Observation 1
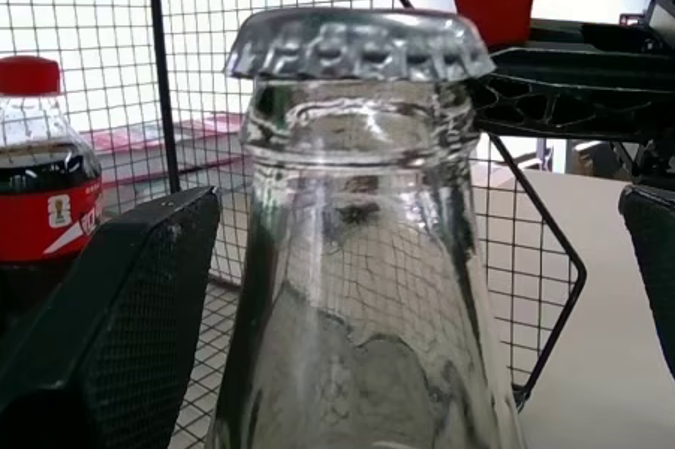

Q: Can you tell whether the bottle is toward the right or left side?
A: left
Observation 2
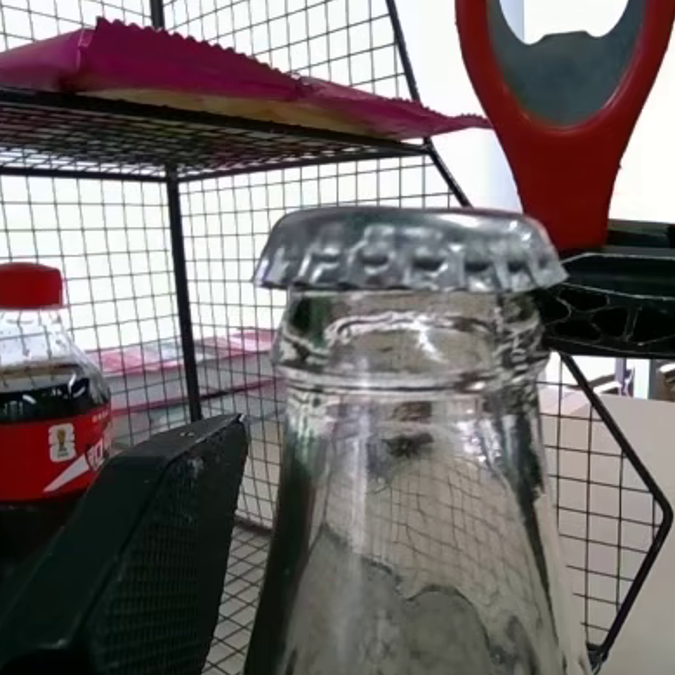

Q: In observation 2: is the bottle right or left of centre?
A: left
